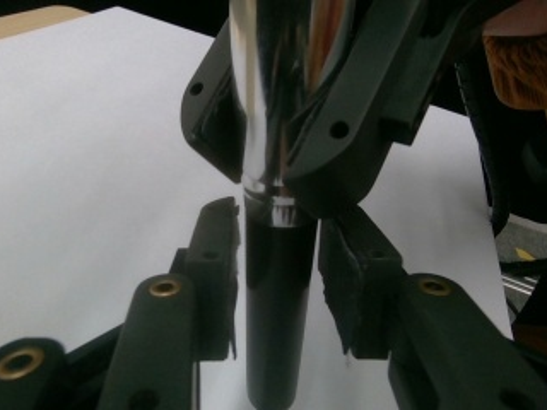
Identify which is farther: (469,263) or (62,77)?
(62,77)

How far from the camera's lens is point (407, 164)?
1.160ft

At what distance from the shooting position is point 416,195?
0.318 m

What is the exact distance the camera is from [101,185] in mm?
241

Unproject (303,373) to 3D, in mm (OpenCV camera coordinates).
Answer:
(14, 81, 179)

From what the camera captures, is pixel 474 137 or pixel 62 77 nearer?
pixel 62 77

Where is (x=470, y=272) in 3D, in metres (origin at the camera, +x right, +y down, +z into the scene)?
(0.133, 0.046, 0.261)

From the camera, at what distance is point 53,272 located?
18.4cm

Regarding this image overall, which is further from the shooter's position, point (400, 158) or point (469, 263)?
point (400, 158)

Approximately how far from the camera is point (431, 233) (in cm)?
28.5

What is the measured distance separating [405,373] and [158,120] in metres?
0.296

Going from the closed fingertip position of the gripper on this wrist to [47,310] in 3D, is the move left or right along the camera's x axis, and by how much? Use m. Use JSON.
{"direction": "left", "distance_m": 0.109}

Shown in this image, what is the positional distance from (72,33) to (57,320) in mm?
381

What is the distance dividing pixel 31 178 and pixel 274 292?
0.215 metres

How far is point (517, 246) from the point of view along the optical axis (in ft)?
4.662

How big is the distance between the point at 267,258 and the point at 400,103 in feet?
0.143

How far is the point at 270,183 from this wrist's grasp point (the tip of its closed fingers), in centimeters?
4.4

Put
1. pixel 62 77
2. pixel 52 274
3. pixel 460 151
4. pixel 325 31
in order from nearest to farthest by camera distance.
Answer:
pixel 325 31 < pixel 52 274 < pixel 62 77 < pixel 460 151

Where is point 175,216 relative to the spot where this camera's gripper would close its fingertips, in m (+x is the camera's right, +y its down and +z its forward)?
(-0.064, 0.000, 0.122)

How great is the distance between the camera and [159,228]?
0.225 meters

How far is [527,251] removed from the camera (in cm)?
141.0

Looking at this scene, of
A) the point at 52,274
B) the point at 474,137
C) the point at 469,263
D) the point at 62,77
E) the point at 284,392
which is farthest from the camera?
the point at 474,137

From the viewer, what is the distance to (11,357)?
5.3 centimetres

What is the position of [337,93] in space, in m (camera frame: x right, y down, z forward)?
(0.009, -0.017, 0.056)

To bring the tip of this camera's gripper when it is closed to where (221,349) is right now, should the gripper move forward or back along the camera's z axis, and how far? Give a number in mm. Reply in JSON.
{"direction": "back", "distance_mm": 38}

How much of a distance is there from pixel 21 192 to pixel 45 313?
9.3cm
